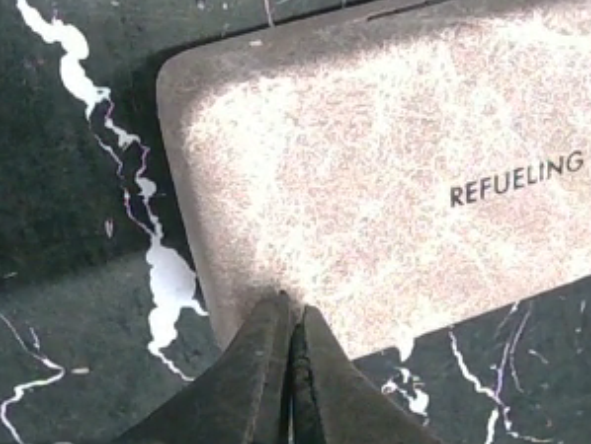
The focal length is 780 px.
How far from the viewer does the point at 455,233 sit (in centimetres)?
15.5

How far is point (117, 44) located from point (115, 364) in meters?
0.075

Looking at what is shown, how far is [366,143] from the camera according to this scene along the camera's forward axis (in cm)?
14.0

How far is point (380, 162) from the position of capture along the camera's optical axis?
14.2 cm

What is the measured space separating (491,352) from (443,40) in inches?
4.54

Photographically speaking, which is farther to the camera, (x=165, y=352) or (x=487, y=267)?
(x=165, y=352)

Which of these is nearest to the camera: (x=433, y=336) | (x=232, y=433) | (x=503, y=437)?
(x=232, y=433)

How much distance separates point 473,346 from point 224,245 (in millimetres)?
108

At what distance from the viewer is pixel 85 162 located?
0.526 feet

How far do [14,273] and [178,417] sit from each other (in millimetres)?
91

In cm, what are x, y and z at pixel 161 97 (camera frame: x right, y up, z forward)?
(-2.5, 2.3, 14.6)

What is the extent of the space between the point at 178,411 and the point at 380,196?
6.8 centimetres

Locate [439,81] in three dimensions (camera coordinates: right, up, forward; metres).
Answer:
(0.026, 0.025, 0.140)

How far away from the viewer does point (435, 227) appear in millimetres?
153

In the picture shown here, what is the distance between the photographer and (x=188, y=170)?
0.439 ft

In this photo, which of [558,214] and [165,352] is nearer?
[558,214]

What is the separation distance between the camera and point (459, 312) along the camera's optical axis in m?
0.165

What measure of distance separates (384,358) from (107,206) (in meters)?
0.088

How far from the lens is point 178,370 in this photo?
190 millimetres

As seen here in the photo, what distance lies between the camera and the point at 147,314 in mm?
180

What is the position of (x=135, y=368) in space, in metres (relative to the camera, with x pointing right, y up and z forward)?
(-0.038, -0.035, 0.185)

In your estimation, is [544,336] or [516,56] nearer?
[516,56]

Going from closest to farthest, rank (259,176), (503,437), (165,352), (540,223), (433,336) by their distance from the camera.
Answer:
(259,176), (540,223), (165,352), (433,336), (503,437)
